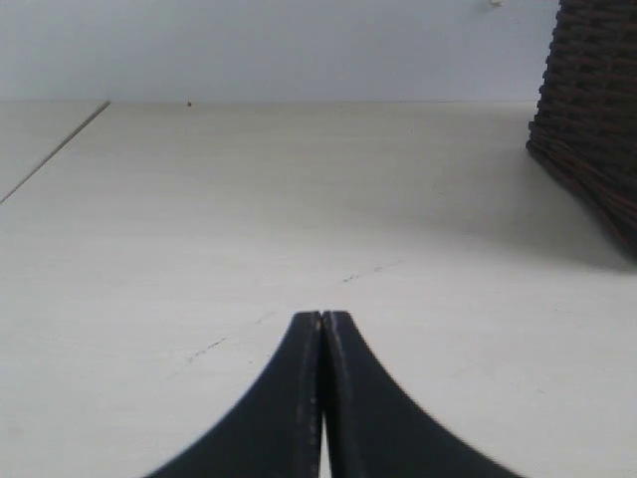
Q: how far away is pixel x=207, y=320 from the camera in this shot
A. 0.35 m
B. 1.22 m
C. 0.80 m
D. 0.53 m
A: A
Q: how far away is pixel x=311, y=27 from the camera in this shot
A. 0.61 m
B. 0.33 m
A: A
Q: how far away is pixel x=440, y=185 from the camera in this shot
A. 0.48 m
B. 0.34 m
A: A
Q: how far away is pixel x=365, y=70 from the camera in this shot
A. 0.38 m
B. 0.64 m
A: B
